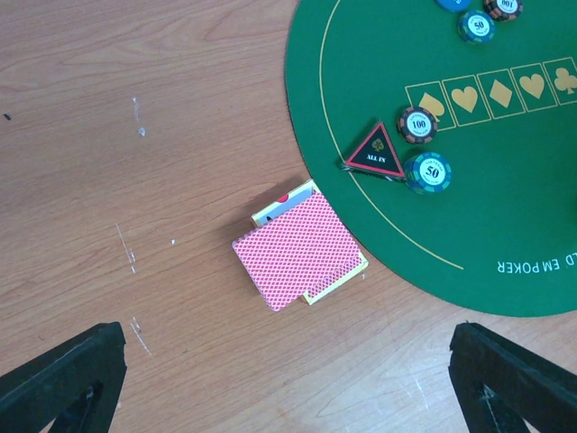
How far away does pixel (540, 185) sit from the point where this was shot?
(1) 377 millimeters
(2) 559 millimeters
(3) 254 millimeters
1
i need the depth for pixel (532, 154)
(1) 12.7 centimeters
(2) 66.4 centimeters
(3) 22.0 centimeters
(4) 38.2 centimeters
4
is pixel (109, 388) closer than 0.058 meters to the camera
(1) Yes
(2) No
2
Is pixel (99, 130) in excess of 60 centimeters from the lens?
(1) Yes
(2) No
2
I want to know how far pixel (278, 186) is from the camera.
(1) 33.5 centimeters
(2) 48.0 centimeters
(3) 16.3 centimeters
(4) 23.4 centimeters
1
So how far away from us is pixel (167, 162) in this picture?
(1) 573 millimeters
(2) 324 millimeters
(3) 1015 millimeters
2
